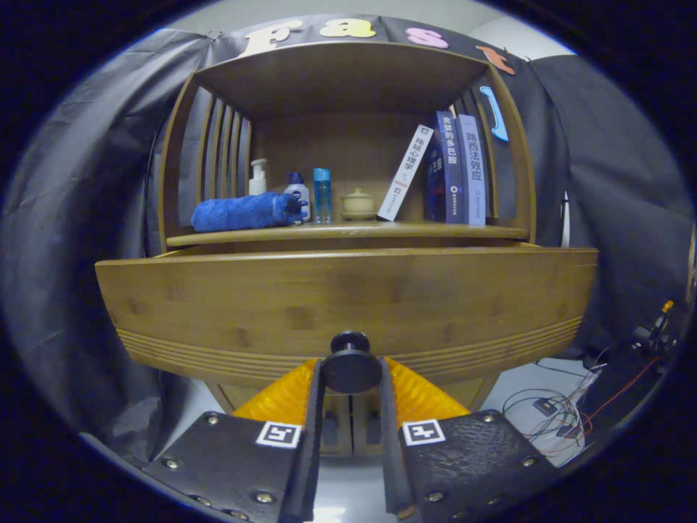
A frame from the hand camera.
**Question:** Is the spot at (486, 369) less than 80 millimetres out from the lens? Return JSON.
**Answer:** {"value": false}

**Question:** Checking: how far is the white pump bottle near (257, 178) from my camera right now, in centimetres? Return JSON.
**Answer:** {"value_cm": 53.0}

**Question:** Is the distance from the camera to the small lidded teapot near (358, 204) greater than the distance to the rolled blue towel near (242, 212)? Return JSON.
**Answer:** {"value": true}

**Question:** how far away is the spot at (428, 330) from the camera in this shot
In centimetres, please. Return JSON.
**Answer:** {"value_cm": 16.9}

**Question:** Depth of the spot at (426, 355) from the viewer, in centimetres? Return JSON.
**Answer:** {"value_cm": 17.2}

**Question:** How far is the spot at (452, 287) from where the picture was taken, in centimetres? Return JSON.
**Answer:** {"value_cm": 16.2}

